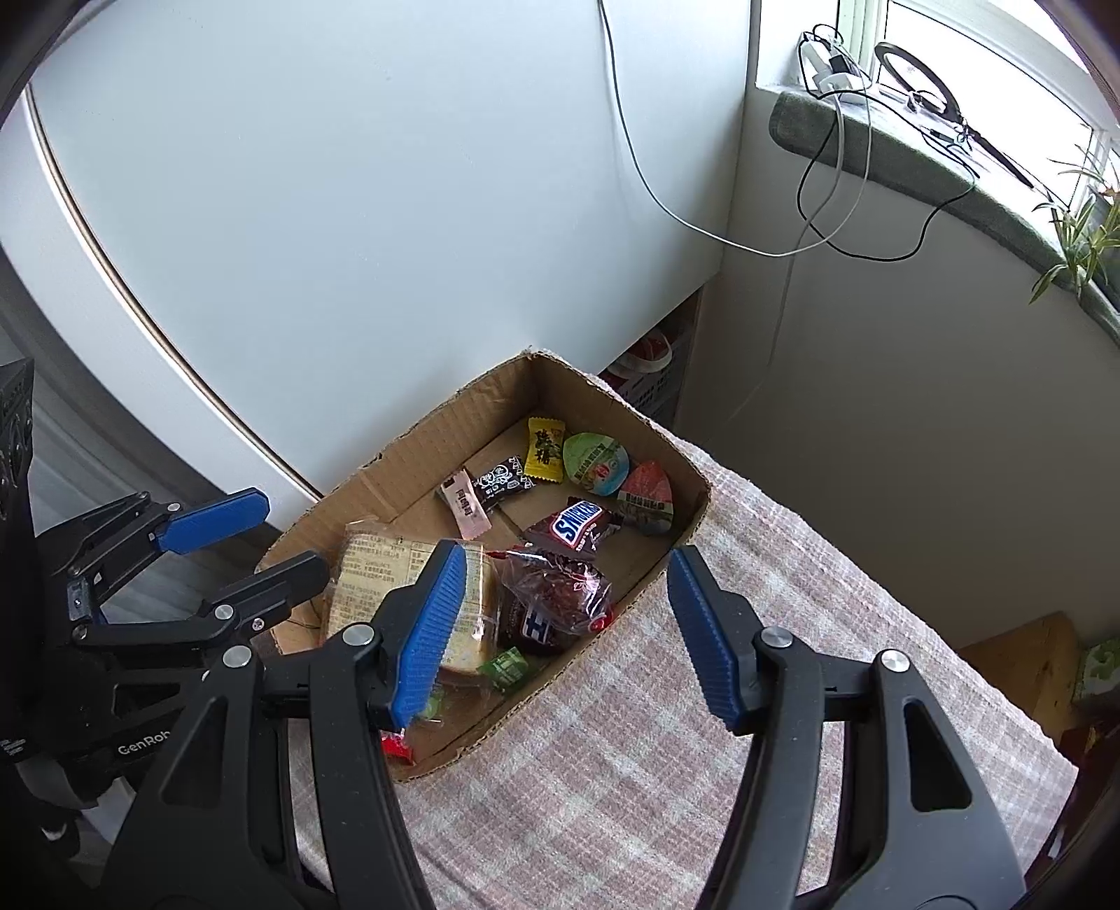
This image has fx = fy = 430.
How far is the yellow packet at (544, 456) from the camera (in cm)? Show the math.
Real size ≈ 4.5 cm
Edge pixels: (543, 478), (548, 418)
Apparent size = √((548 - 543)² + (478 - 418)²) = 60 px
Distance = focal length × real size / apparent size = 430 × 4.5 / 60 = 32.2 cm
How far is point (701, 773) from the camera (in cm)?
19.7
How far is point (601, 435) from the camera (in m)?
0.301
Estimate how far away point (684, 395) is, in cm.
89.3
